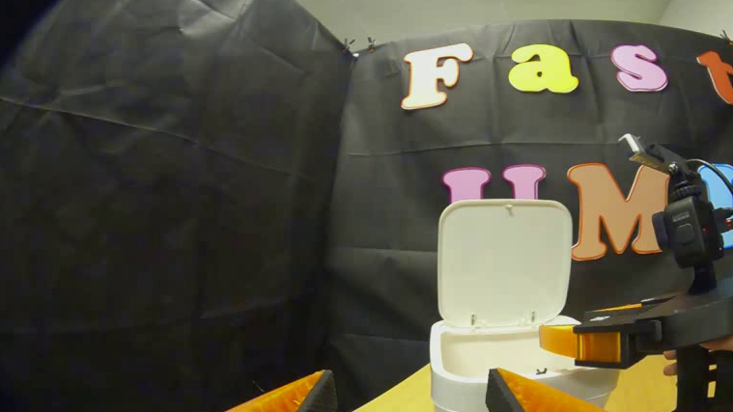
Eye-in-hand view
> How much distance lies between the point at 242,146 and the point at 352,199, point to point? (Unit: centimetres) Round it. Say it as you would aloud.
forty-nine centimetres
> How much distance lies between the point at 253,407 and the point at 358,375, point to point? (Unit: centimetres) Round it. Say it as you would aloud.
one hundred eleven centimetres
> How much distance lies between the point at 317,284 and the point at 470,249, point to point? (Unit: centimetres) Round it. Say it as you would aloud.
sixty-eight centimetres
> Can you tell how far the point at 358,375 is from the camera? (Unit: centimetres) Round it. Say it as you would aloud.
ninety-nine centimetres
